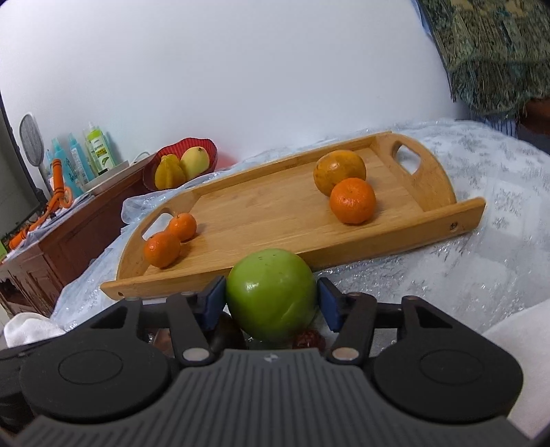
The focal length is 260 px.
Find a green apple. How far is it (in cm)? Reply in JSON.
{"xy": [272, 294], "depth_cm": 11.8}
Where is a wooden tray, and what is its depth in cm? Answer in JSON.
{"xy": [275, 210], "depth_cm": 29.1}
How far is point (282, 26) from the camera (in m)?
0.56
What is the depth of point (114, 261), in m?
0.37
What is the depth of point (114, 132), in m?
0.78
